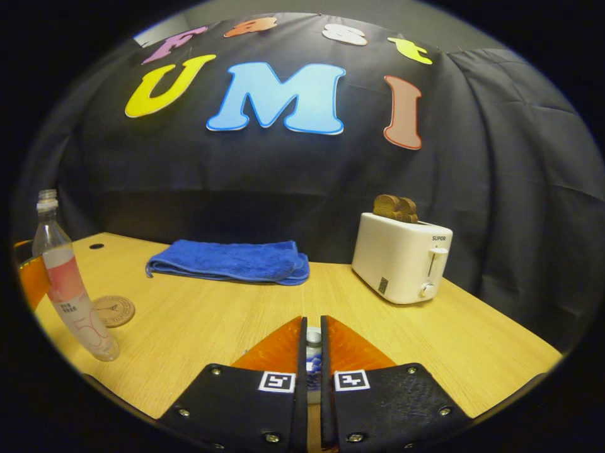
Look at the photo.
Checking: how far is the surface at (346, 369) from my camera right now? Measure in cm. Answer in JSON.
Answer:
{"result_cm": 7.2}
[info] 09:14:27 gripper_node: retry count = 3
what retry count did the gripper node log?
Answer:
3
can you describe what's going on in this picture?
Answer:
a black gripper with orange fingers is reaching over a light wooden table that has a clear bottle, a folded blue cloth, a round coaster and a white toaster with bread in it. behind the table is a black curtain with colourful letters spelling "fast umi".
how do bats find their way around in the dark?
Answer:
many bats make high-pitched sounds and listen for the echoes.
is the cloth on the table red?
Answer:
no, it's blue
